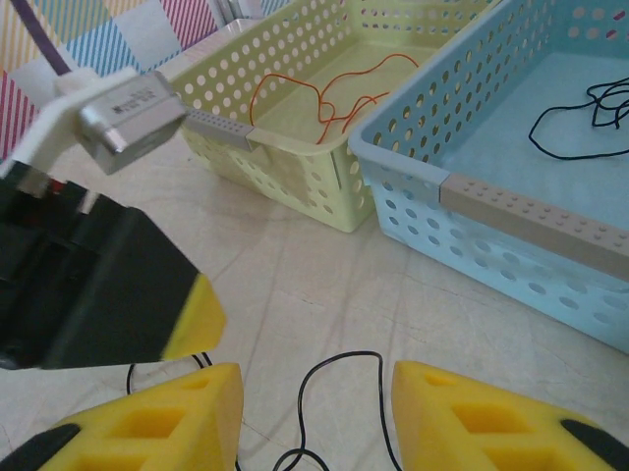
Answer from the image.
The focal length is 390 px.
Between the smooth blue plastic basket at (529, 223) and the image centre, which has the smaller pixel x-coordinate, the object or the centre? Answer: The centre.
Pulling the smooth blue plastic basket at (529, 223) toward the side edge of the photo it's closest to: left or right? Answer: Right.
